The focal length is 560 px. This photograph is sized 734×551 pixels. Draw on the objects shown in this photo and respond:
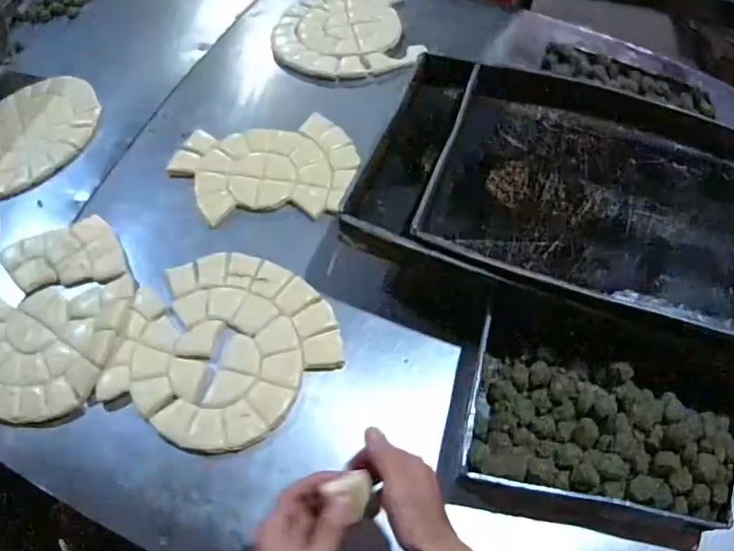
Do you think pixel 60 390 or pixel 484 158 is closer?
pixel 60 390

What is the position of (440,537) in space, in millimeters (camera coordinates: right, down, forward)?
(58, 211, 414)

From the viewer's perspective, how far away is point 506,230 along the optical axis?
0.690 m

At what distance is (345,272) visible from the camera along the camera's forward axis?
74.2cm

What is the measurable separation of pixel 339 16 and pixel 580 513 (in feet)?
3.259

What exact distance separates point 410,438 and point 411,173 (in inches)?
12.97

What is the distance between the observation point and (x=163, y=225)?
78.5 cm

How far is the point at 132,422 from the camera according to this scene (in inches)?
24.58

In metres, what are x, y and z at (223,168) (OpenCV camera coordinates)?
(-0.221, -0.163, 0.826)

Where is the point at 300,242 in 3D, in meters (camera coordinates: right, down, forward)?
(-0.091, -0.046, 0.768)

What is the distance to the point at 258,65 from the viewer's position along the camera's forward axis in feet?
3.240

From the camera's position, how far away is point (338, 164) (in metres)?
0.837

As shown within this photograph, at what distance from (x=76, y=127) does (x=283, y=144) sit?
425mm

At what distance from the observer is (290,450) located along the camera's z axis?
2.042ft

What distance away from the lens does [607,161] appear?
2.485ft

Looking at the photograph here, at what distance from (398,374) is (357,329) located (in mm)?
77

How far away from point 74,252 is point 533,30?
98.7 cm

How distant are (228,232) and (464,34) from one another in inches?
25.74

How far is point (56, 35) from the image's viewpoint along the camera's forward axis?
1.107 m
